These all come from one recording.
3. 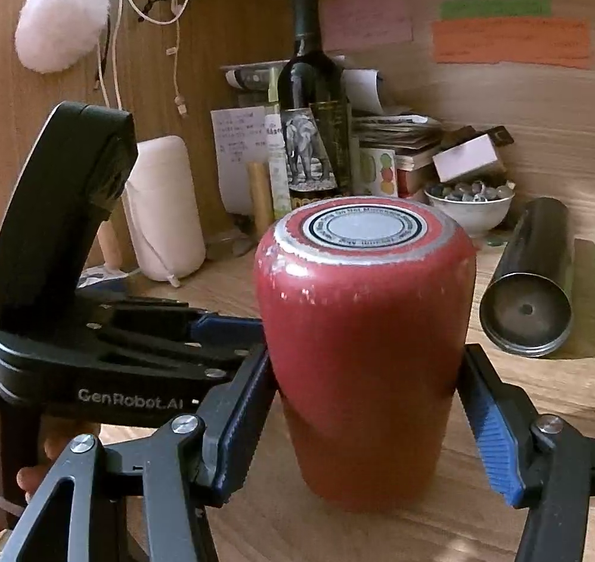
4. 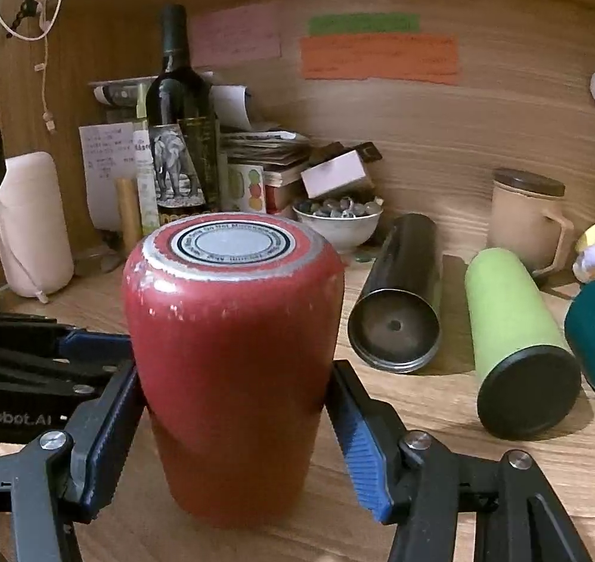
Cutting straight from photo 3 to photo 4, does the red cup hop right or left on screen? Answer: Left
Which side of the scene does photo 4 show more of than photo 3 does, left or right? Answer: Right
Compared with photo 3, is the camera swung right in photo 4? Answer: Yes
